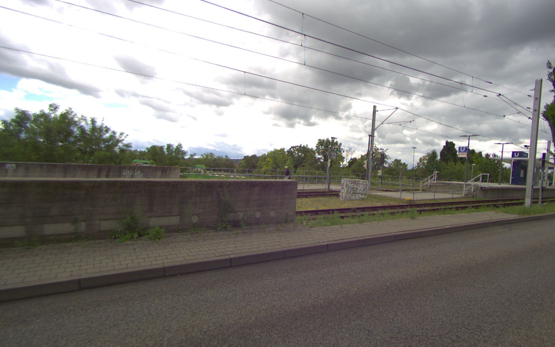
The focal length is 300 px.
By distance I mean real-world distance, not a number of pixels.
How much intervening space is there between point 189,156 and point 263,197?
23.6 m

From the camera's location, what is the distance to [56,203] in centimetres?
499

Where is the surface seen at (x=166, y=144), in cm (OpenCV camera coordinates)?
(-1044, -268, 2820)

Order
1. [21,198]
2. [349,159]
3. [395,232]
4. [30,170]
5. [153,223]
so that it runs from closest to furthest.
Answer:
[21,198]
[153,223]
[395,232]
[30,170]
[349,159]

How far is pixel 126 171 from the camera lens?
52.6 ft

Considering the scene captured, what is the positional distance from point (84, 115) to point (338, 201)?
20.9 metres

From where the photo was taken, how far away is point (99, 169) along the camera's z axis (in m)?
15.3

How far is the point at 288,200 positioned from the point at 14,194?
5.19 m

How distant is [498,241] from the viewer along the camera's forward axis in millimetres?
6798

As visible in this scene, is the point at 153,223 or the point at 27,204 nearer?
the point at 27,204

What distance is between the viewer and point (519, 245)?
6378 millimetres

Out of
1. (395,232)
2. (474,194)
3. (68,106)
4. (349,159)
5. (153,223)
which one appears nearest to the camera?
(153,223)

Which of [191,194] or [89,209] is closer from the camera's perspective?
[89,209]

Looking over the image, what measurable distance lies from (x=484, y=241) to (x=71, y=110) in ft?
84.2

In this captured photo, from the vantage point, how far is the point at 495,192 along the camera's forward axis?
2616cm

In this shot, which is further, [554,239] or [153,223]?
[554,239]

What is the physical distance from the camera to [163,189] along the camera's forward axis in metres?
5.86

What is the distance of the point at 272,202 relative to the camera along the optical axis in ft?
23.8

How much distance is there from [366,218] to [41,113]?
22918mm

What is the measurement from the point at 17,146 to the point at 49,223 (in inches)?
769

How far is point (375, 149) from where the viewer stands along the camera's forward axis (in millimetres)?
77092

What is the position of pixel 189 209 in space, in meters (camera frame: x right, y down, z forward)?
(-1.82, 0.72, 6.15)

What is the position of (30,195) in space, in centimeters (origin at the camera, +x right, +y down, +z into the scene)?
(-394, 34, 480)
